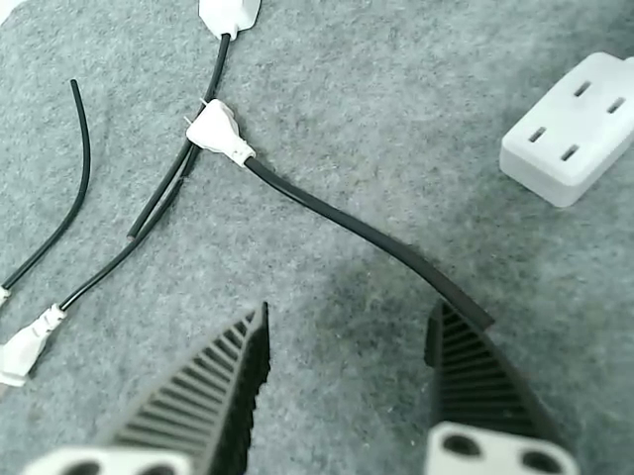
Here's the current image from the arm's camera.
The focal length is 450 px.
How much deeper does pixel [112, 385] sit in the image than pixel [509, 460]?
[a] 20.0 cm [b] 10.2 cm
b
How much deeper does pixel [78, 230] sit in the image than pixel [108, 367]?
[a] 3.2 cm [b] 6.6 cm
a
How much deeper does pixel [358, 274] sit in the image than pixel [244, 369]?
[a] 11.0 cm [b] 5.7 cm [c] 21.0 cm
b
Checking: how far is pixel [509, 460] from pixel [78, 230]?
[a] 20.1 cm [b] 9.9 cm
a
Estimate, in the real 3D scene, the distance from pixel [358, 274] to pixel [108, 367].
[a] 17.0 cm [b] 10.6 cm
b
